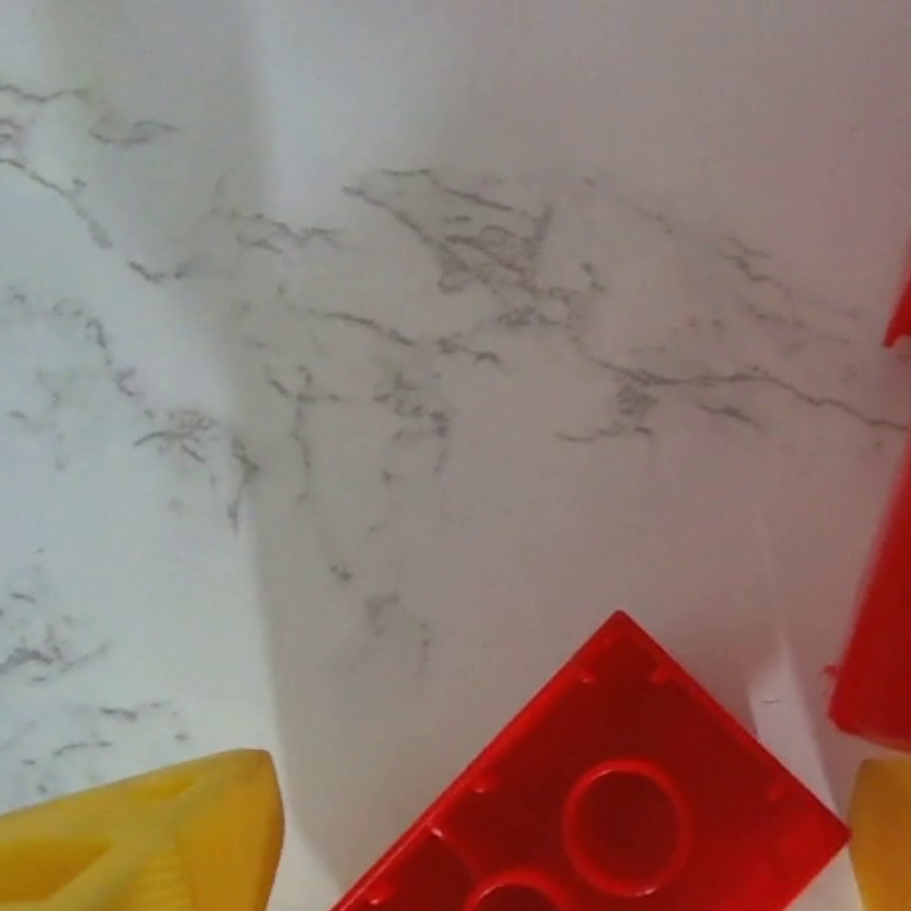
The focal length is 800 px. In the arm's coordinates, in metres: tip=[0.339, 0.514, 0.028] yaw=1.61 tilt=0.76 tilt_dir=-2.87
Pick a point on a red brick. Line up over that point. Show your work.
Red brick: at (584, 841)
Where the gripper would land: (568, 798)
Gap right in the picture ≈ 0.005 m
Gap up in the picture ≈ -0.003 m
Picture right, in the arm's axes = (cos(yaw), sin(yaw)) = (cos(1.61), sin(1.61)) = (-0.039, 0.999)
Picture up, in the arm's axes = (-sin(yaw), cos(yaw)) = (-0.999, -0.039)
Move = gap right × picture right + gap up × picture up = 0.005 × (-0.039, 0.999) + (-0.003) × (-0.999, -0.039) = (0.003, 0.005) m
New position = tip + move = (0.339, 0.514) + (0.003, 0.005) = (0.342, 0.519) m
Distance to move = √(0.003² + 0.005²) = 0.006 m
Lined up before the move (within 0.02 m)? 0.006 < 0.02, so yes
